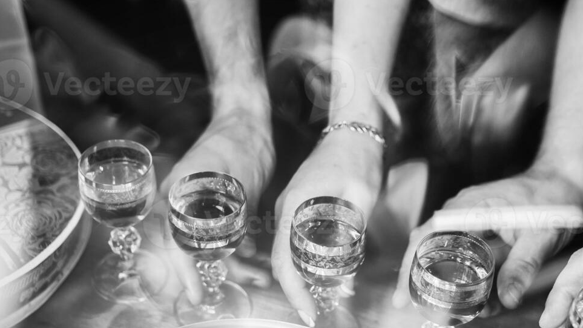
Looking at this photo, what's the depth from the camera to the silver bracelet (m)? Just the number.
0.779
